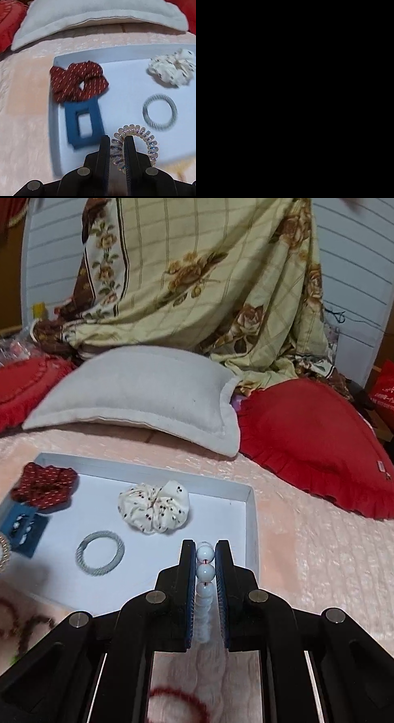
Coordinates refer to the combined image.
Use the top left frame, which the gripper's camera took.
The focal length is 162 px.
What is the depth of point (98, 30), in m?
0.361
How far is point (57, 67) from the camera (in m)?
0.240
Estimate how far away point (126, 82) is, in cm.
27.5
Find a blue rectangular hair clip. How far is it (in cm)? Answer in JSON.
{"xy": [85, 124], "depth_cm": 23.0}
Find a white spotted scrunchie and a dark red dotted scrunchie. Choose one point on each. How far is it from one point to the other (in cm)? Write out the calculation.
White spotted scrunchie: at (173, 69), depth: about 24.7 cm
Dark red dotted scrunchie: at (78, 83), depth: about 24.9 cm
Difference in the image plane: about 15.2 cm
Depth difference = 24.9 - 24.7 = 0.2 cm
Straight-line distance = sqrt(difference in the image plane^2 + depth difference^2) = sqrt(15.2^2 + 0.2^2) = 15.2 cm
